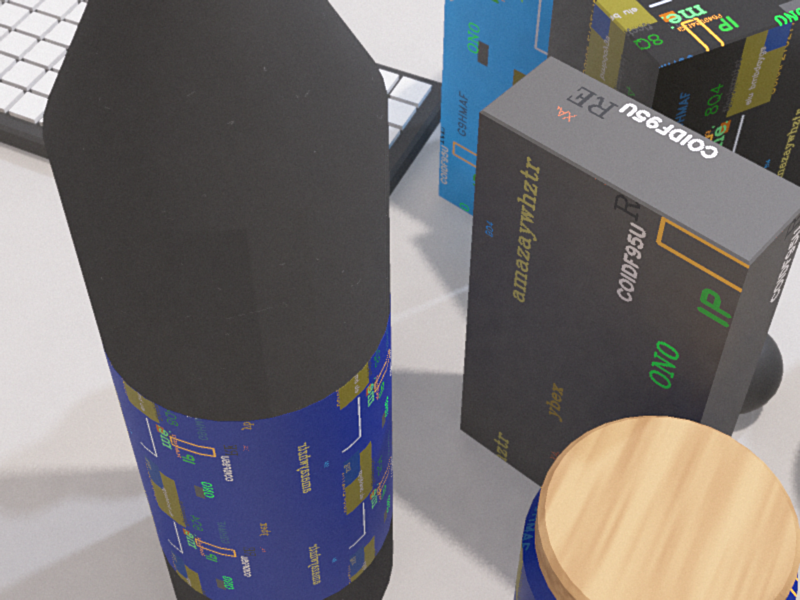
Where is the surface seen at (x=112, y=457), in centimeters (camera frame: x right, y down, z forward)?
(-12.1, 6.6, 53.0)

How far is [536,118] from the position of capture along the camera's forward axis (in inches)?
15.75

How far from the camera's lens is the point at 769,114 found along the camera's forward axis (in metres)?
0.486

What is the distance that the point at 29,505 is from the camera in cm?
51.5

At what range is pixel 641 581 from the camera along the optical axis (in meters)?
0.354

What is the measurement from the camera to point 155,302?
0.319 meters

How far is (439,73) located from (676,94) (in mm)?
259

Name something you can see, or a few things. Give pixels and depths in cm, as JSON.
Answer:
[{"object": "box", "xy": [612, 269], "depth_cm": 40.4}]

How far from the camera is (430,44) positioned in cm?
70.8

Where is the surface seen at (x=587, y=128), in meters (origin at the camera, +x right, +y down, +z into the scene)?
(0.059, -0.054, 0.397)

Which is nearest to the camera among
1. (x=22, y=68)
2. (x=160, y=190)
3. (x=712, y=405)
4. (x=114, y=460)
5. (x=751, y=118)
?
(x=160, y=190)

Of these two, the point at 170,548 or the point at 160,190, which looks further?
the point at 170,548

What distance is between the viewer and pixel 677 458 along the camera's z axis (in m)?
0.380

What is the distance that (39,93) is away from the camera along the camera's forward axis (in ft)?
2.158

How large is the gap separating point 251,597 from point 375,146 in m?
0.190

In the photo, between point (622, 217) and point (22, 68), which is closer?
point (622, 217)

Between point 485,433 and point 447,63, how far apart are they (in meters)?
0.166

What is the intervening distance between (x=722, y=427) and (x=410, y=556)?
0.437 ft
